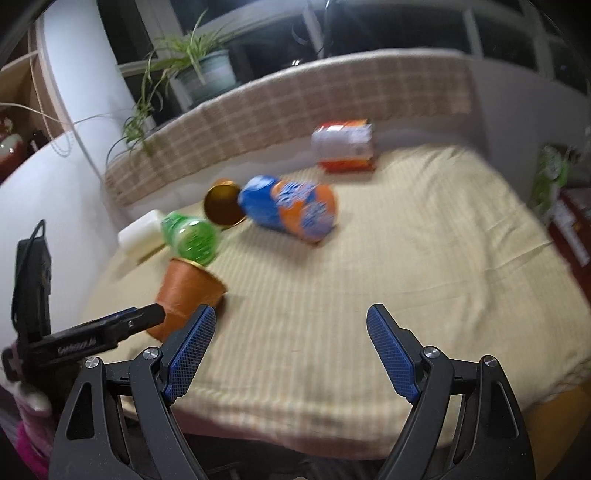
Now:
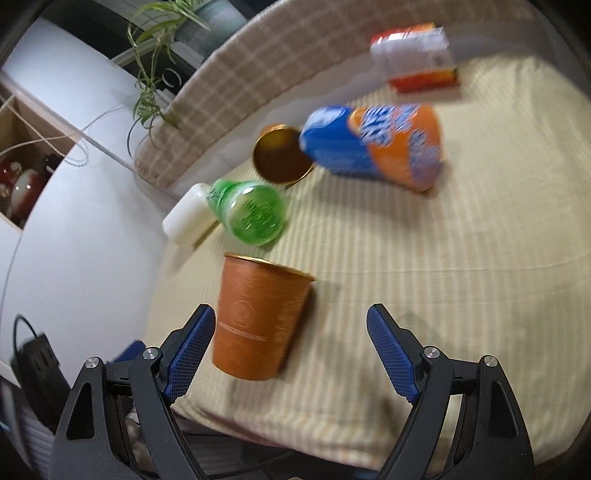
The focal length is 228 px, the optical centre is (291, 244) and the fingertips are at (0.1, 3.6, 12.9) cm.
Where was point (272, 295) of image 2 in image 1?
[198, 287]
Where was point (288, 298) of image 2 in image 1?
[208, 293]
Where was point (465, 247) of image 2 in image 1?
[333, 279]
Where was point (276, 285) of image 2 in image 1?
[202, 283]
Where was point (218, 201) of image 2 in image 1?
[171, 227]
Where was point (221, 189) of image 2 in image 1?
[174, 219]
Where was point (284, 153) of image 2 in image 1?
[227, 204]
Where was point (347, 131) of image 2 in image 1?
[269, 196]
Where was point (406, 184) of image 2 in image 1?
[302, 237]
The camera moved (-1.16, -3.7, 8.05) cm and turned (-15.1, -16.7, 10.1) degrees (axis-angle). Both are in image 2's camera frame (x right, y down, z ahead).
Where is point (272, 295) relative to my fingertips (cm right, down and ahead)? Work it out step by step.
In image 1: (198, 287)
Lens distortion: too large to triangulate
Depth by eye ≈ 14.1 cm
Right of the camera = (x - centre x) · depth / focal length = (272 - 291) · 14.1 / 228 = -1.2 cm
Down from the camera = (y - centre y) · depth / focal length = (295 - 244) · 14.1 / 228 = 3.2 cm
Offset = (right, down, depth) - fingertips = (-1.2, 3.2, 14.1) - (0.1, 3.6, 12.9) = (-1.3, -0.4, 1.2) cm
Would the fingertips close on that exact spot? maybe
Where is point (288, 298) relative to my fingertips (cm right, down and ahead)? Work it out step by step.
In image 1: (208, 293)
Lens distortion: too large to triangulate
Depth by eye ≈ 14.5 cm
Right of the camera = (x - centre x) · depth / focal length = (288 - 291) · 14.5 / 228 = -0.2 cm
Down from the camera = (y - centre y) · depth / focal length = (298 - 244) · 14.5 / 228 = 3.4 cm
Offset = (right, down, depth) - fingertips = (-0.2, 3.4, 14.5) - (0.1, 3.6, 12.9) = (-0.3, -0.2, 1.6) cm
Would the fingertips close on that exact spot? no
